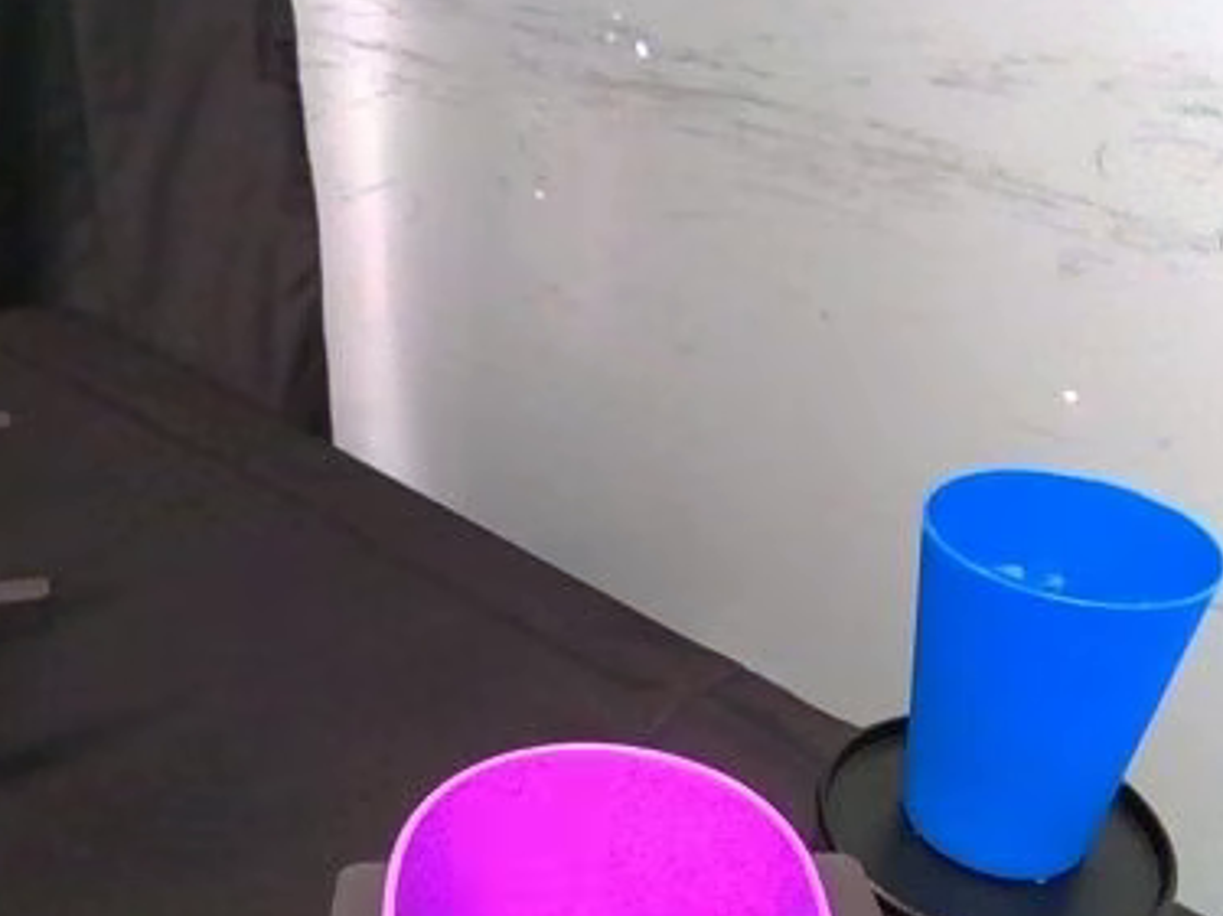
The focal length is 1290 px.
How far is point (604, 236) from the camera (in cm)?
89.9
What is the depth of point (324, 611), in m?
0.561
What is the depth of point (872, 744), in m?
0.342
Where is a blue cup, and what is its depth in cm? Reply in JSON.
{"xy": [1097, 611], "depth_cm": 25.4}
